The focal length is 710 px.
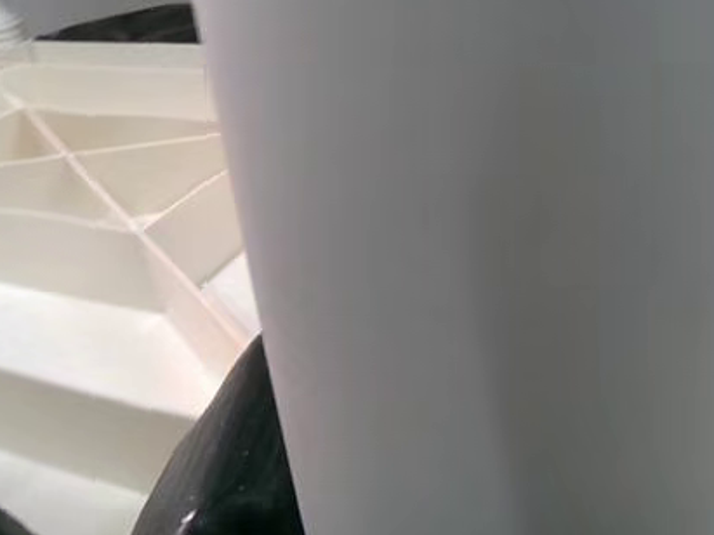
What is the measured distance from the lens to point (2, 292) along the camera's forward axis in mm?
267

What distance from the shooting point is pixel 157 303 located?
24.6cm

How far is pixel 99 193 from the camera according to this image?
30.7 centimetres

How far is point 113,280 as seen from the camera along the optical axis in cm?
25.4

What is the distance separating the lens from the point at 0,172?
1.051 feet

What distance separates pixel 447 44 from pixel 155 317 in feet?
0.706

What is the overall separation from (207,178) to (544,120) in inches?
11.10

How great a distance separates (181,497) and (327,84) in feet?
0.113

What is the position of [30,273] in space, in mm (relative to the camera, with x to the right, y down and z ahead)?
(-117, 2, 268)

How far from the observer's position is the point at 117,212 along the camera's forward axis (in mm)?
298

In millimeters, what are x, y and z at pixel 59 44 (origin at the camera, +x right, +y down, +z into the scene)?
(-206, -156, 513)

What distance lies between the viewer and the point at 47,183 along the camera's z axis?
1.043 ft

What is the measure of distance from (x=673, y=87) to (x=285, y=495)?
0.043 meters

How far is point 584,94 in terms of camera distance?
1.71 inches

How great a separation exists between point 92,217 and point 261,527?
10.59 inches

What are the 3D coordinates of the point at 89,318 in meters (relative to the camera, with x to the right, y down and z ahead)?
(-0.089, 0.017, 0.248)

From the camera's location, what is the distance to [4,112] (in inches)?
14.92
